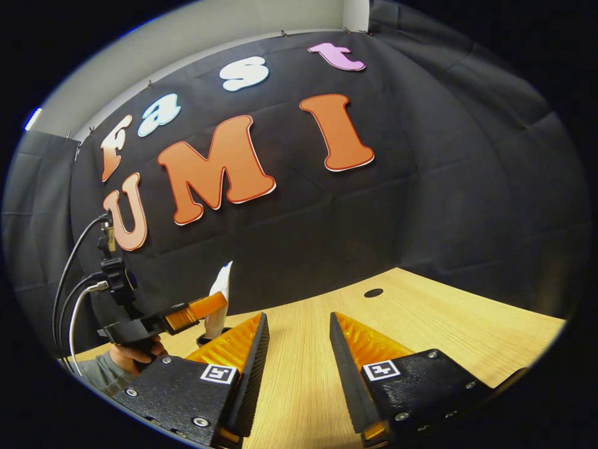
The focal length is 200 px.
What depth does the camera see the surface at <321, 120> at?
about 52.9cm
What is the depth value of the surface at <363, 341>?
about 9.4cm
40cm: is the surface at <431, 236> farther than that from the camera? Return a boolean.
true
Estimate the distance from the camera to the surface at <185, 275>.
about 60.1cm
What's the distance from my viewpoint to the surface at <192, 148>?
about 54.9cm
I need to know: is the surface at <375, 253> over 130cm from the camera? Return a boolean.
false
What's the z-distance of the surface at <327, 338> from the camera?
about 31.6cm
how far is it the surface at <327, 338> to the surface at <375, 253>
about 34.7cm
